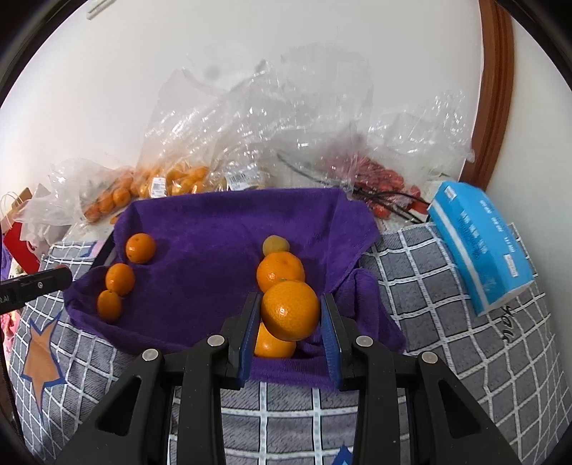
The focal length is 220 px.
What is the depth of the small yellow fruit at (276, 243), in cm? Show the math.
Real size ≈ 2.7 cm
Edge pixels: (262, 247), (287, 241)
Apparent size = sqrt((287 - 262)^2 + (247 - 241)^2) = 26 px
Depth = focal length * real size / apparent size = 220 * 2.7 / 26 = 22.8 cm
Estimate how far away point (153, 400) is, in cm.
4.5
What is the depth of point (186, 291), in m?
0.213
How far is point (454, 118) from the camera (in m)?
0.230
